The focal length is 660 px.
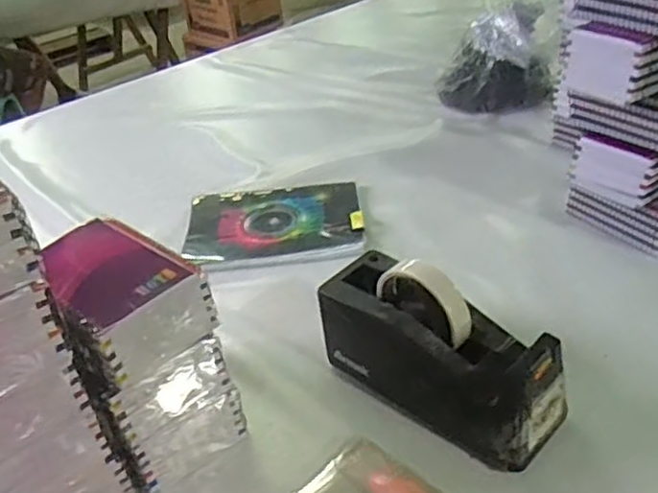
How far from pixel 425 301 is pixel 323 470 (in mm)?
156

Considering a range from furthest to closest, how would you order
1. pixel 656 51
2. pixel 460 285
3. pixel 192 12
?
pixel 192 12 > pixel 460 285 > pixel 656 51

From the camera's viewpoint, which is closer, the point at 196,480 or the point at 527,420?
the point at 527,420

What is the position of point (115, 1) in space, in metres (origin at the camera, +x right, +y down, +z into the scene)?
(-0.733, -0.842, 2.268)

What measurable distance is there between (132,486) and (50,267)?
17.7 cm

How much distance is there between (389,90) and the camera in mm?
1117

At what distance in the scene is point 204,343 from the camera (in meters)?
0.50

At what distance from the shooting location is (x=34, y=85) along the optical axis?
7.021ft

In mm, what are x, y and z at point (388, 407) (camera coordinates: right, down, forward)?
(51, 137, 563)

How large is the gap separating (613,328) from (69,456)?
18.45 inches

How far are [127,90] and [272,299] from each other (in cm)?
77.3

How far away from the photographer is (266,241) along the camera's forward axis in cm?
77.8

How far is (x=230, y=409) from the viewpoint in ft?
1.77

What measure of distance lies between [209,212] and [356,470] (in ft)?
1.39

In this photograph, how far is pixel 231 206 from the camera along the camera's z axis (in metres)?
0.85

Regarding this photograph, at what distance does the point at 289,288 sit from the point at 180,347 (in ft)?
0.80

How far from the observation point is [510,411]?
47.3 centimetres

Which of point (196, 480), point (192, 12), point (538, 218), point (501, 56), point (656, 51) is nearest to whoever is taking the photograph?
point (196, 480)

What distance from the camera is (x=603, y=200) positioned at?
70.1 centimetres

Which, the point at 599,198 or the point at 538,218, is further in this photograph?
the point at 538,218

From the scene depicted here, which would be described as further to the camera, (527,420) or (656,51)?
(656,51)

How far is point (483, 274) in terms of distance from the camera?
0.70m

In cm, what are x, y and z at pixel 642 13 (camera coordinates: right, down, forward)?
(27.6, -20.5, 58.2)
